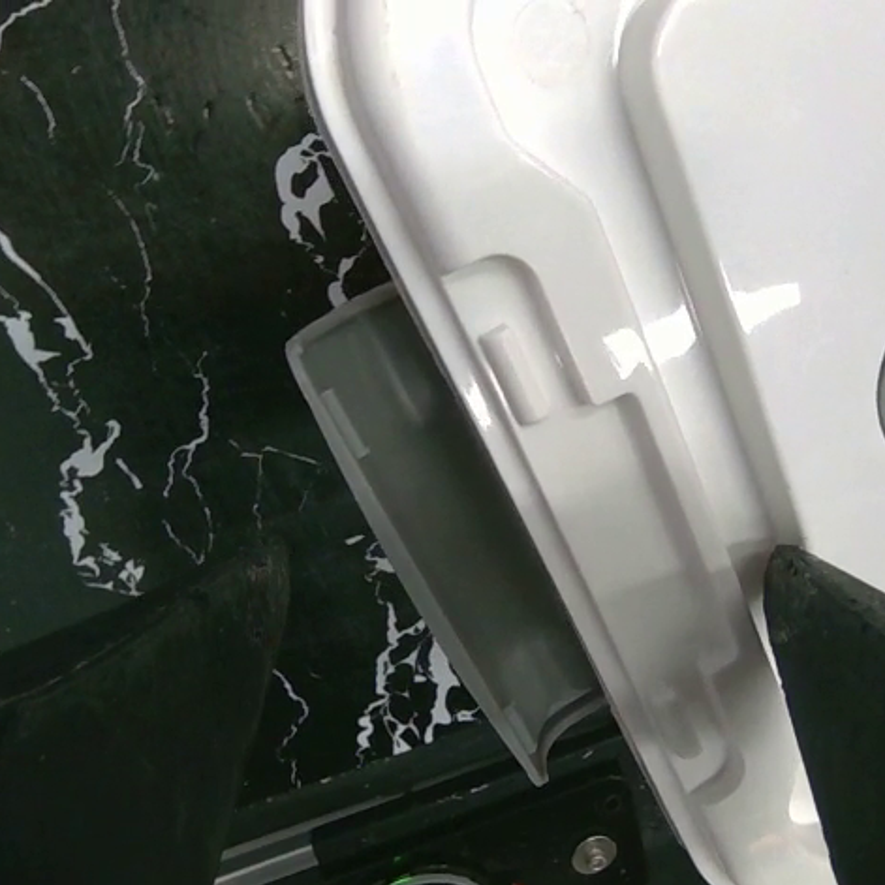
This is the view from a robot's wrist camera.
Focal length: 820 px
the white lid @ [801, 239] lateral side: right
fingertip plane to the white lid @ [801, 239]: 0.022 m
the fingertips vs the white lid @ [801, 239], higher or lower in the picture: lower
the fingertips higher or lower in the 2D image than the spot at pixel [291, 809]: higher
